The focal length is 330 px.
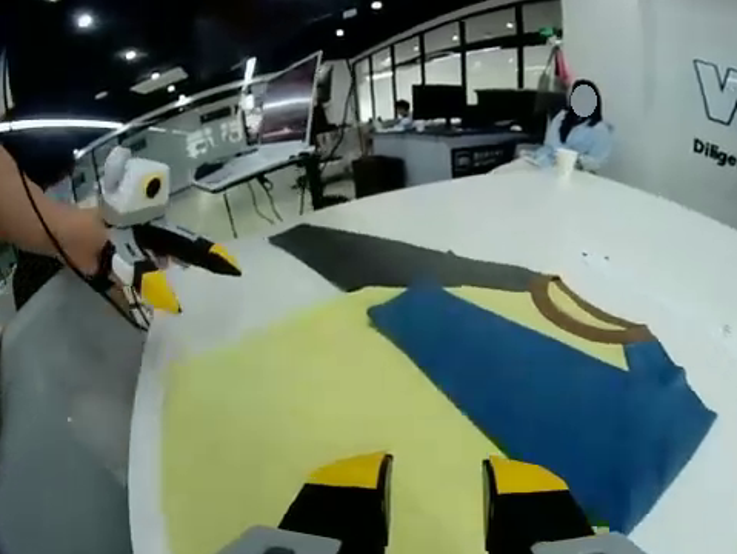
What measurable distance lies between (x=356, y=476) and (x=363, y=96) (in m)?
6.86

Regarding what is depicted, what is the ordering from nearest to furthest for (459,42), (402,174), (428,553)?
(428,553), (402,174), (459,42)

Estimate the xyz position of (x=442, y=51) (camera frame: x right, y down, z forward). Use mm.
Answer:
(912, -3431, 3984)

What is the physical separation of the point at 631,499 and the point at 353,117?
6.63 m

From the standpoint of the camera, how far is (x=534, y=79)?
2866 millimetres

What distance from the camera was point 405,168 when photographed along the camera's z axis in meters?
2.60

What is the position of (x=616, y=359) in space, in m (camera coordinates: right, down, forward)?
(0.207, 0.067, 0.211)

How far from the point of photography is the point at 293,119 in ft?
2.45

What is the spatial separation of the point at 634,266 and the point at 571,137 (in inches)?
70.86

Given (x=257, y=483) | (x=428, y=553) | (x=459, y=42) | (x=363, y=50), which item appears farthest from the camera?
(x=363, y=50)

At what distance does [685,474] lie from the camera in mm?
107

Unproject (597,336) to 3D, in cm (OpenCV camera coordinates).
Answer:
(20.6, 5.1, 23.9)

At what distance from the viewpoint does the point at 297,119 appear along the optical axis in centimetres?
72.9

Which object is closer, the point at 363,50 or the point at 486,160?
the point at 486,160

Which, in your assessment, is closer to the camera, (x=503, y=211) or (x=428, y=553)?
(x=428, y=553)

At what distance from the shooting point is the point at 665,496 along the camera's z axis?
103 mm

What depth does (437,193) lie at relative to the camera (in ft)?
2.33

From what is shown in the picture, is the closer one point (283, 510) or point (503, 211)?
point (283, 510)

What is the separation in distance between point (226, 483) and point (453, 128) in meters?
2.61

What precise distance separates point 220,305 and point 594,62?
9.100 ft

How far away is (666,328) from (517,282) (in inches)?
7.13

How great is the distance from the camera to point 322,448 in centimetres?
20.5

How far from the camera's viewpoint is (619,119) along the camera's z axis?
169.3 cm
